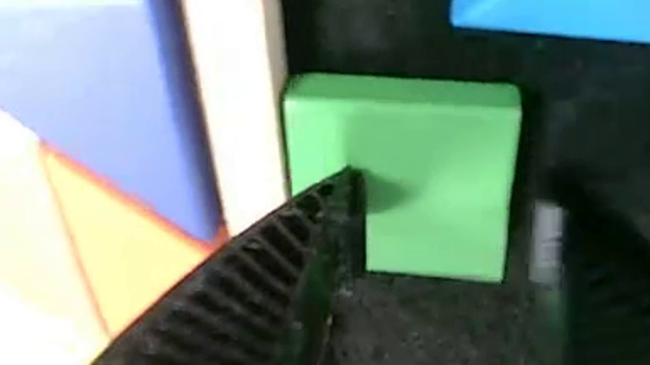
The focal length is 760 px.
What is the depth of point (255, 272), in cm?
10.2
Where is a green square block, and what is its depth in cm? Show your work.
Position in the image: (433, 144)
Edges: (289, 167), (512, 183)
Size in the image = sqrt((512 - 289)^2 + (183 - 167)^2) = 224 px
True size ≈ 3.6 cm
Distance from the camera = focal length * true size / size in the image = 760 * 3.6 / 224 = 12.2 cm
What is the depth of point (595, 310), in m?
0.10
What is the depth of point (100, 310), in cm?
14.8
